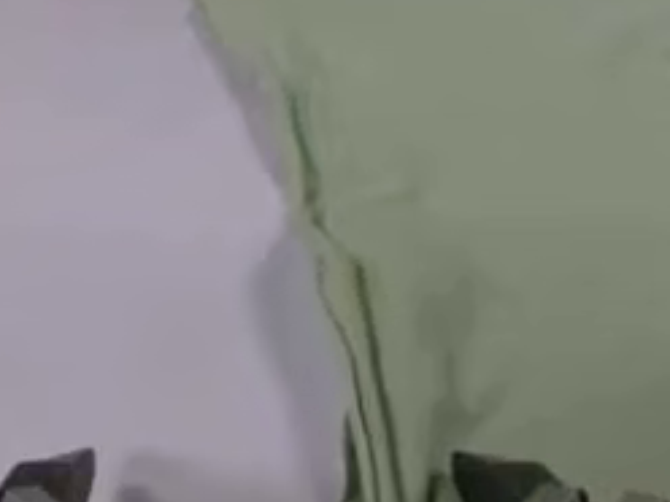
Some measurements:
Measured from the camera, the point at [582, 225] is 0.349 meters away.
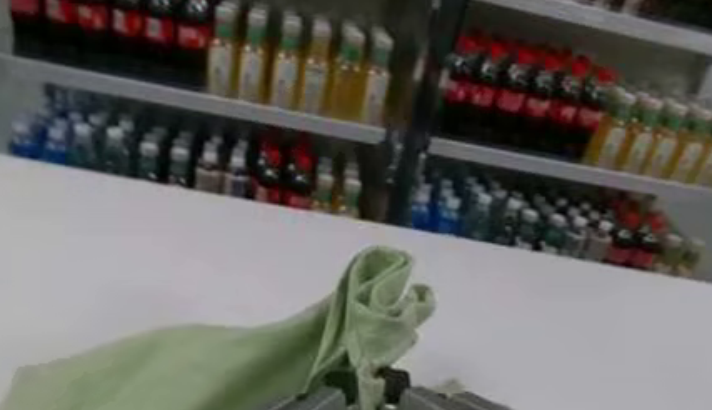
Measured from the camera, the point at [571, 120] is 1.388 meters away.
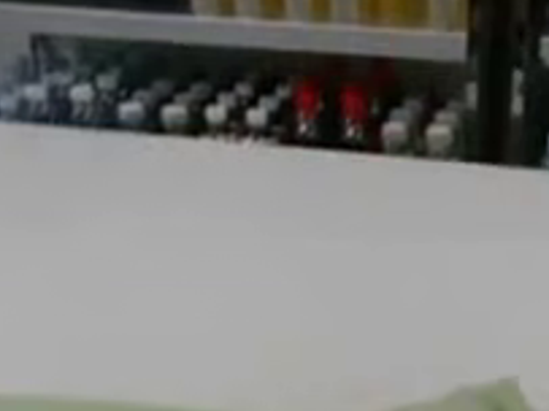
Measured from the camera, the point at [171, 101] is 1.601 meters away.
